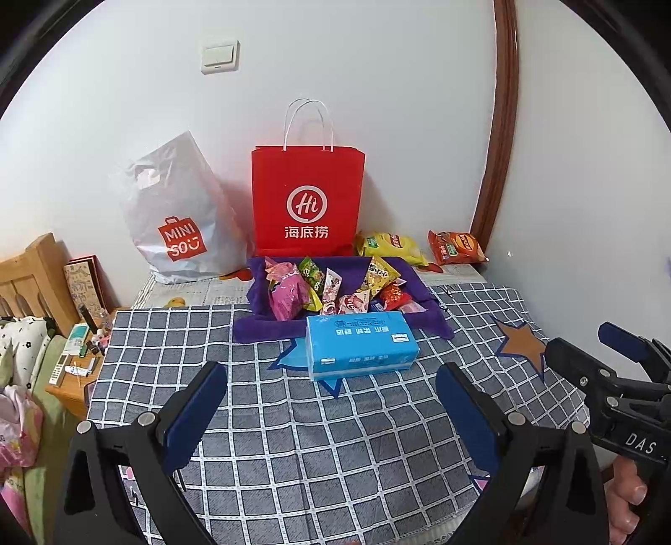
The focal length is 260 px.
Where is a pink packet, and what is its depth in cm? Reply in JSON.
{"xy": [286, 296], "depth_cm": 43.0}
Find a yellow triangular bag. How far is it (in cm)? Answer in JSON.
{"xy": [378, 274], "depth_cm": 49.2}
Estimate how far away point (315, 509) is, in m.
0.211
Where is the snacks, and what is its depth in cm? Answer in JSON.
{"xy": [331, 287], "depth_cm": 48.3}
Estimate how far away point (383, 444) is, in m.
0.279
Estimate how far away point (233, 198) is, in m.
0.586
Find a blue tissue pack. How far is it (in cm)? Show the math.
Pixel: (361, 345)
Endpoints: (306, 348), (414, 338)
Span in the image = √((414 − 306)² + (348 − 338)²) = 108 px
Real span ≈ 15.8 cm
Distance = focal length × real span / span in the image = 260 × 15.8 / 108 = 38.0 cm
